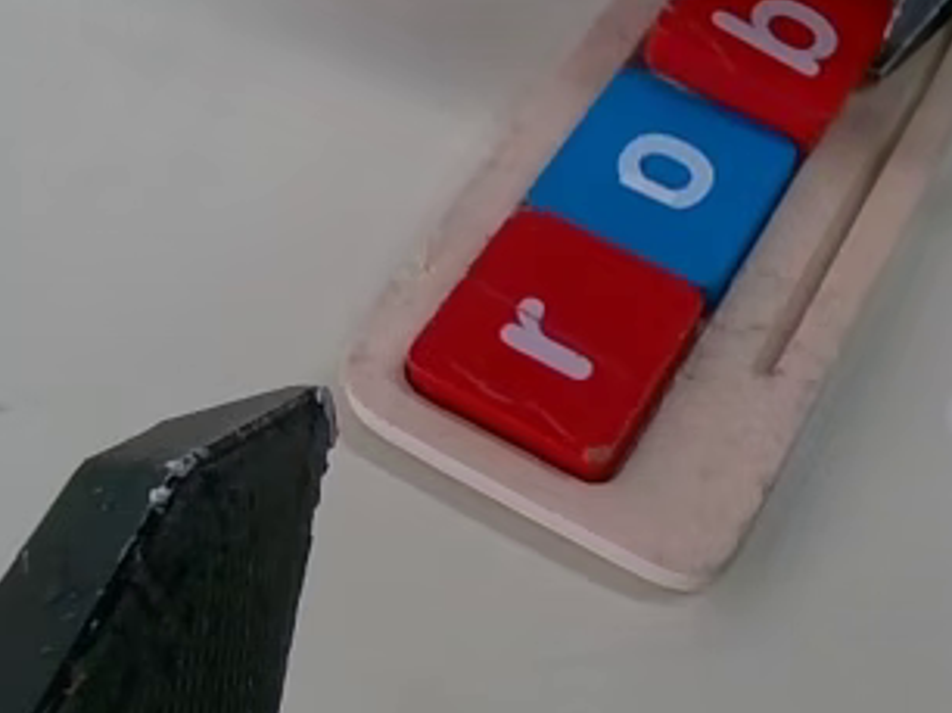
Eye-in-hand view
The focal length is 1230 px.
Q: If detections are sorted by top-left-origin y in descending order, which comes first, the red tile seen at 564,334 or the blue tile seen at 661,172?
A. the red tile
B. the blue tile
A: A. the red tile
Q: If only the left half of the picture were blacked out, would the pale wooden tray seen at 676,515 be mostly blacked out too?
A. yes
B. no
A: B. no
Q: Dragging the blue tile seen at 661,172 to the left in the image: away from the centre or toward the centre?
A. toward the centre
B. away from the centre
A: A. toward the centre
